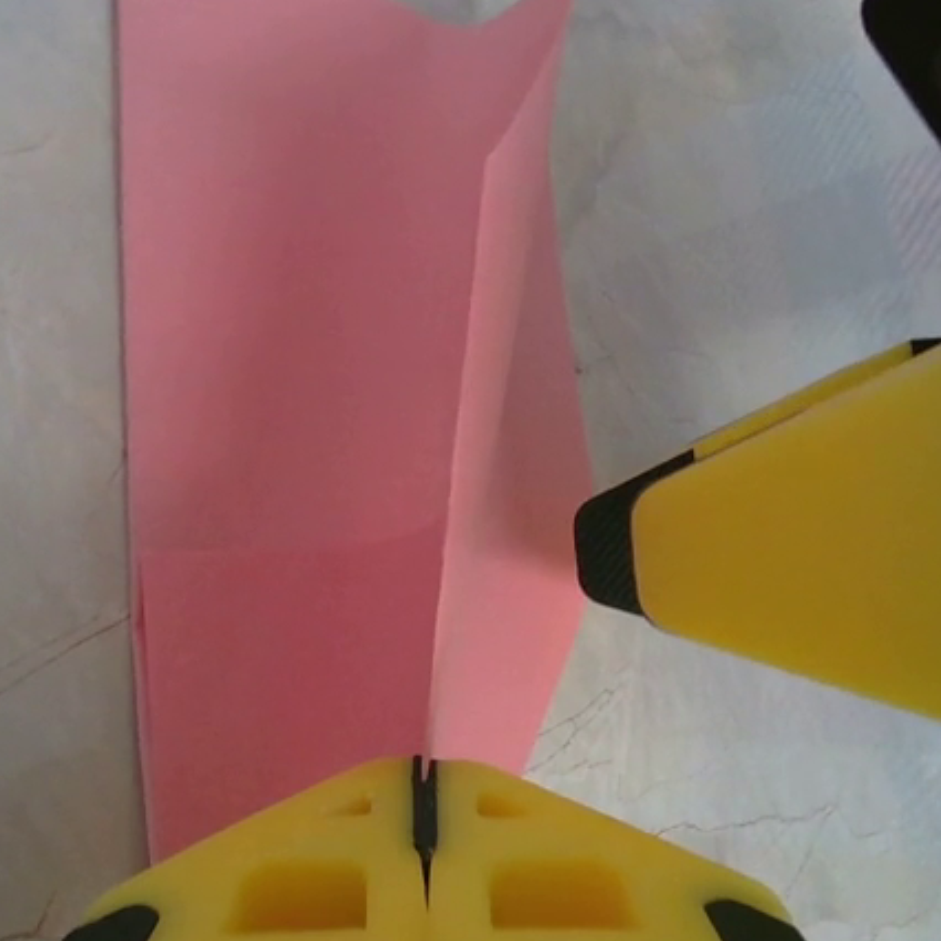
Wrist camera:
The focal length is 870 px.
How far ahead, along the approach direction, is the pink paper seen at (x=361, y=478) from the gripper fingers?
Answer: About 4.7cm, forward only.
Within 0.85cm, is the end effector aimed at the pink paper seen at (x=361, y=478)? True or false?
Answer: false
